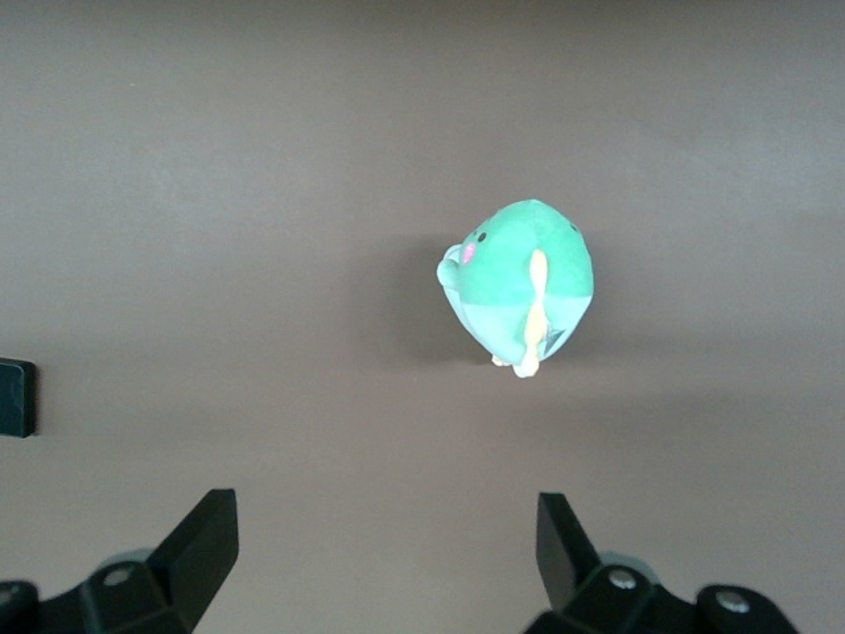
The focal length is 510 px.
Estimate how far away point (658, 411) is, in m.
0.555
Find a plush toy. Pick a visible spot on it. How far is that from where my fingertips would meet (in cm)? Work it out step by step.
Where the fingertips would meet: at (392, 505), depth ≈ 16.4 cm
Plush toy: at (518, 280), depth ≈ 36.0 cm
Forward = object depth - fingertip depth = 36.0 - 16.4 = 19.6 cm
Right of the fingertips ≈ 7.6 cm
Down from the fingertips ≈ -8.7 cm
Total distance = sqrt(forward^2 + right^2 + down^2) = sqrt(19.6^2 + 7.6^2 + (-8.7)^2) = 22.8 cm
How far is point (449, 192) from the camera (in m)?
0.526
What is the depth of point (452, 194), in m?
0.526
